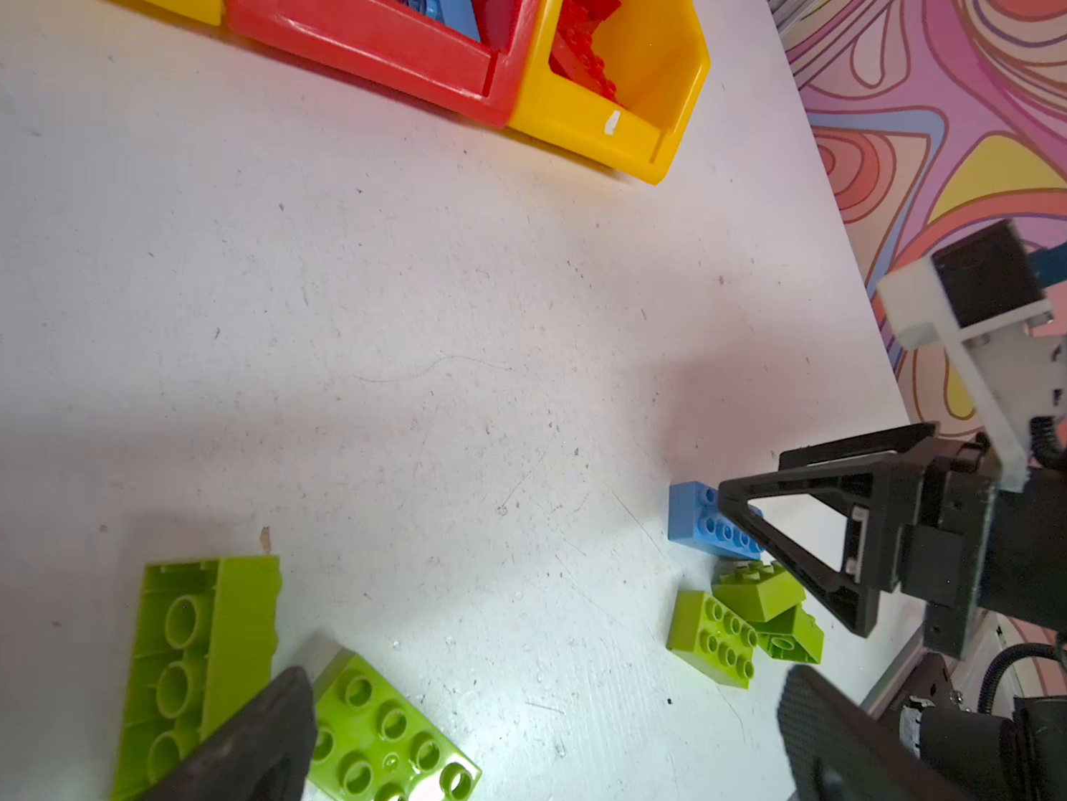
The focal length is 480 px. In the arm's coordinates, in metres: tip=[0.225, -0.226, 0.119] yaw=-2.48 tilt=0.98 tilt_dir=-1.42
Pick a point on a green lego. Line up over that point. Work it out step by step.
Green lego: pixel (712, 640)
Going straight down, the gripper lands at: (367, 658)
Error right in the picture ≈ 0.173 m
Error up in the picture ≈ 0.001 m
Picture right, in the arm's axes = (cos(yaw), sin(yaw)) = (cos(-2.48), sin(-2.48)) = (-0.789, -0.614)
Picture up, in the arm's axes = (-sin(yaw), cos(yaw)) = (0.614, -0.789)
Move = error right · picture right + error up · picture up = 0.173 · (-0.789, -0.614) + 0.001 · (0.614, -0.789) = (-0.136, -0.107) m
New position = tip + move = (0.225, -0.226) + (-0.136, -0.107) = (0.089, -0.333) m
Length of the move = √((-0.136)² + (-0.107)²) = 0.173 m
Lined up before the move (within 0.02 m)? 0.173 ≥ 0.02, so no
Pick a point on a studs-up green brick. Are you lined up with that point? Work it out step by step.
Studs-up green brick: pixel (388, 766)
Going straight down, the gripper lands at: (367, 658)
Error right in the picture ≈ 0.004 m
Error up in the picture ≈ -0.029 m
Picture right, in the arm's axes = (cos(yaw), sin(yaw)) = (cos(-2.48), sin(-2.48)) = (-0.789, -0.614)
Picture up, in the arm's axes = (-sin(yaw), cos(yaw)) = (0.614, -0.789)
Move = error right · picture right + error up · picture up = 0.004 · (-0.789, -0.614) + (-0.029) · (0.614, -0.789) = (-0.021, 0.020) m
New position = tip + move = (0.225, -0.226) + (-0.021, 0.020) = (0.204, -0.206) m
Length of the move = √((-0.021)² + 0.020²) = 0.029 m
Lined up (within 0.02 m)? 0.029 ≥ 0.02, so no
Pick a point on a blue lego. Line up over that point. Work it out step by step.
Blue lego: pixel (698, 527)
Going straight down, the gripper lands at: (367, 658)
Error right in the picture ≈ 0.170 m
Error up in the picture ≈ 0.056 m
Picture right, in the arm's axes = (cos(yaw), sin(yaw)) = (cos(-2.48), sin(-2.48)) = (-0.789, -0.614)
Picture up, in the arm's axes = (-sin(yaw), cos(yaw)) = (0.614, -0.789)
Move = error right · picture right + error up · picture up = 0.170 · (-0.789, -0.614) + 0.056 · (0.614, -0.789) = (-0.100, -0.149) m
New position = tip + move = (0.225, -0.226) + (-0.100, -0.149) = (0.125, -0.375) m
Length of the move = √((-0.100)² + (-0.149)²) = 0.179 m
Lined up before the move (within 0.02 m)? 0.179 ≥ 0.02, so no
